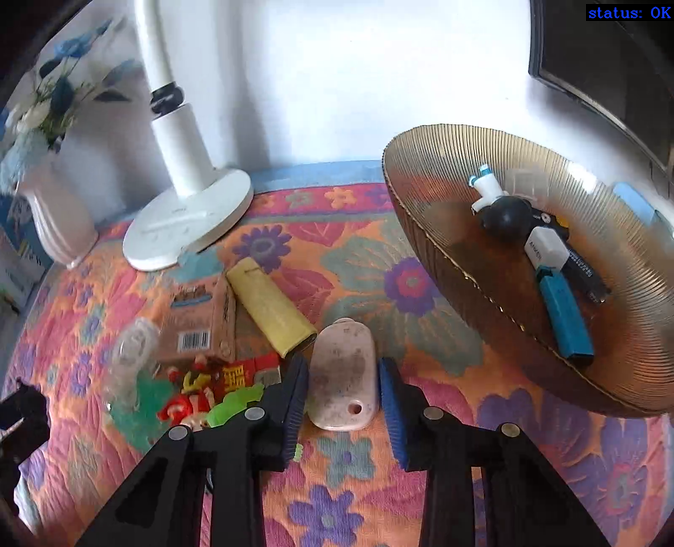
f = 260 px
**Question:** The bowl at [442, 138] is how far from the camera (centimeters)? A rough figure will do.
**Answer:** About 18 cm from the camera.

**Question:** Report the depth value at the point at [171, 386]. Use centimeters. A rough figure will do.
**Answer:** The point at [171, 386] sits about 10 cm away.

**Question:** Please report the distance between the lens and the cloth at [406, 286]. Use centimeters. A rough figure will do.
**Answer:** 16 cm or so.

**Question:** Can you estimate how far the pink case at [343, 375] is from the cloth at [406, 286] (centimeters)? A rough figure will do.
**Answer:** Around 8 cm, point to point.

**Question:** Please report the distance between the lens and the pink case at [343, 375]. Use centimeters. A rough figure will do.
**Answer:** 11 cm, roughly.

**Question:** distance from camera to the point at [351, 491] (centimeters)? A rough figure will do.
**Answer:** That's 9 cm.

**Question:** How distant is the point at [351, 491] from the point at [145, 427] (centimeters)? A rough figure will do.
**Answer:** I'd say 11 cm.

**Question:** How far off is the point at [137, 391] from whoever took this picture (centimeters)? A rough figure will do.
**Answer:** Somewhere near 11 cm.

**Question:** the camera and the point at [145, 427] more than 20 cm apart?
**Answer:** no

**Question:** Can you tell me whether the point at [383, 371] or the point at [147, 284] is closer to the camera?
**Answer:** The point at [383, 371] is in front.

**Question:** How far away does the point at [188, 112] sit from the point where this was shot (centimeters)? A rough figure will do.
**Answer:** Roughly 17 cm.

